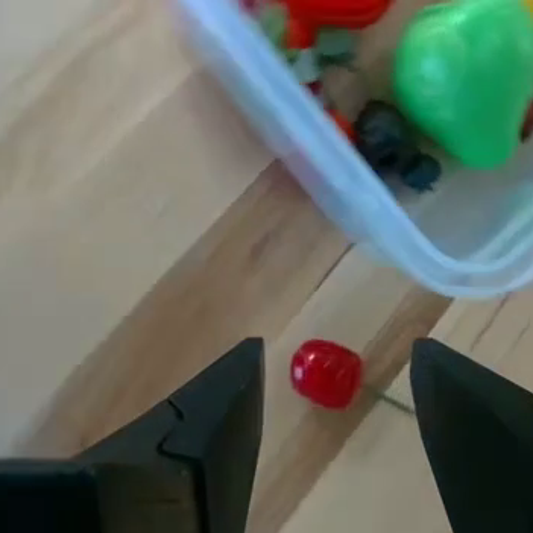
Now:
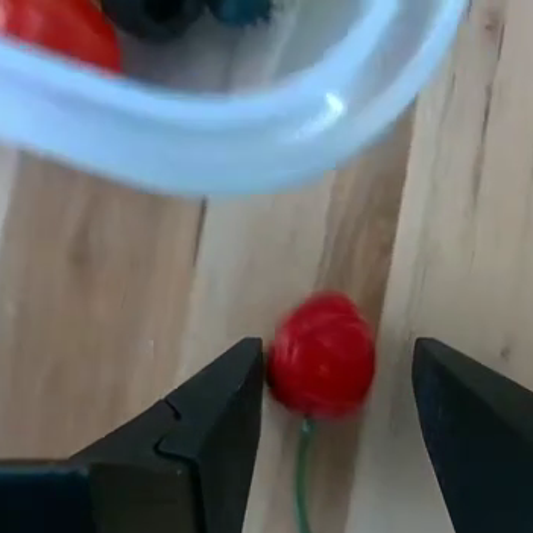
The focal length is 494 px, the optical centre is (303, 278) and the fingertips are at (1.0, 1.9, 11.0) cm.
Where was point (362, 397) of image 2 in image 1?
[344, 406]
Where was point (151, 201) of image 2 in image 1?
[314, 237]
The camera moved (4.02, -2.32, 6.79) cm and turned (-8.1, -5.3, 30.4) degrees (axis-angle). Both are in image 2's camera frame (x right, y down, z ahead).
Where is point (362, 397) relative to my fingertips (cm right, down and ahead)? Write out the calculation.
Same point in image 1: (344, 406)
Lens distortion: small
With the camera's turn undone = (344, 406) rotated by (8.1, 5.3, -30.4) degrees = (428, 289)
Disparity in y = 289 − 397 = -108 px
Pixels from centre = 289 − 278 = 11 px
Depth = (focal length × move down − pixels from centre × move ahead) ÷ disparity = (494 × (-2.32) − 11 × 6.79) ÷ (-108) = (-1146.08 − 74.69) ÷ (-108) = -1220.77 ÷ (-108) = 11.3 cm
Right of the camera = (x − centre x) × depth ÷ focal length = (362 − 303) × 11.3 ÷ 494 = 1.3 cm
Down from the camera = (y − centre y) × depth ÷ focal length = (397 − 278) × 11.3 ÷ 494 = 2.7 cm
From the fingertips = (right, down, depth) − fingertips = (1.3, 2.7, 11.3) − (1.0, 1.9, 11.0) = (0.3, 0.8, 0.3) cm
Would the fingertips close on that exact spot? yes
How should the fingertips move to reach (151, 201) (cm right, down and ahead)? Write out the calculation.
Same point in image 1: (314, 237)
Lens distortion: small
With the camera's turn undone = (314, 237) rotated by (8.1, 5.3, -30.4) degrees = (317, 156)
Disparity in x = 317 − 151 = 166 px
Pixels from centre = 317 − 303 = 14 px
Depth = (focal length × move right − pixels from centre × move ahead) ÷ disparity = (494 × 4.02 − 14 × 6.79) ÷ 166 = (1985.88 − 95.06) ÷ 166 = 1890.82 ÷ 166 = 11.4 cm
Right of the camera = (x − centre x) × depth ÷ focal length = (151 − 303) × 11.4 ÷ 494 = -3.5 cm
Down from the camera = (y − centre y) × depth ÷ focal length = (201 − 278) × 11.4 ÷ 494 = -1.8 cm
From the fingertips = (right, down, depth) − fingertips = (-3.5, -1.8, 11.4) − (1.0, 1.9, 11.0) = (-4.5, -3.7, 0.4) cm
Would the fingertips close on that exact spot? no
